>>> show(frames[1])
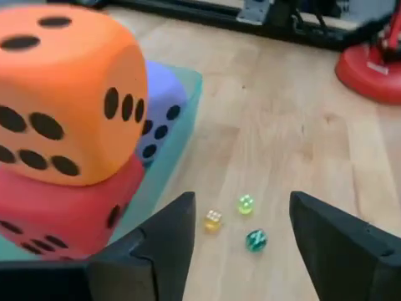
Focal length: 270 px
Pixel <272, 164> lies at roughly thirty centimetres from the camera.
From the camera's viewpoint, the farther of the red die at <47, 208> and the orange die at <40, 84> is the red die.
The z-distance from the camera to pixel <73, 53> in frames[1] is thirteen centimetres.
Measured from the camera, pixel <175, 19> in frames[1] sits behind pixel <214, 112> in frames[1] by twenty centimetres.
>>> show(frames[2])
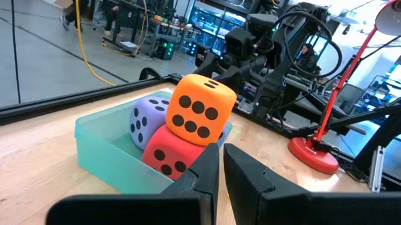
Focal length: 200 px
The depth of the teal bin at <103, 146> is twenty-five centimetres.
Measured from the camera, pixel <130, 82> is fifty-nine centimetres away.
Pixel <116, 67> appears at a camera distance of three hundred twenty-three centimetres.
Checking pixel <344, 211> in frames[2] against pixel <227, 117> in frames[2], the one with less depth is pixel <344, 211> in frames[2].
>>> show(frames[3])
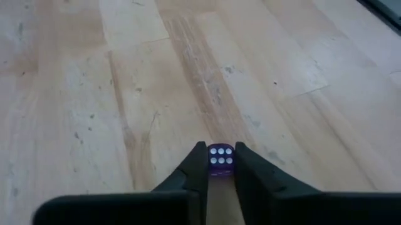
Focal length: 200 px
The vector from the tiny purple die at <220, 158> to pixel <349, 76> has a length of ten centimetres.
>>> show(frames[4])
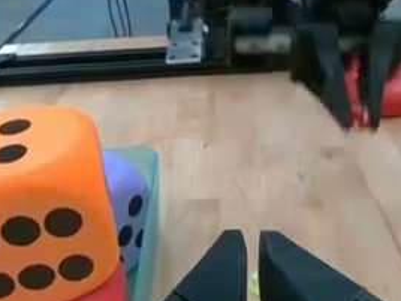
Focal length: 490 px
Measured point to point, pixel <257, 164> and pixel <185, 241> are thirteen centimetres apart.
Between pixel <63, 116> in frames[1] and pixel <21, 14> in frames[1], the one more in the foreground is pixel <63, 116> in frames[1].
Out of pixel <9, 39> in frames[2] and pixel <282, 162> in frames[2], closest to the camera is pixel <282, 162> in frames[2].
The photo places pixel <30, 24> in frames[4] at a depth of three hundred sixty-one centimetres.
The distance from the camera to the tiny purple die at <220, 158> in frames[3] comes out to ten centimetres.
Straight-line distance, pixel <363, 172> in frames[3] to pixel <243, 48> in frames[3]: ten centimetres.
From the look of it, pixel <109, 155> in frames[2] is twenty-five centimetres from the camera.
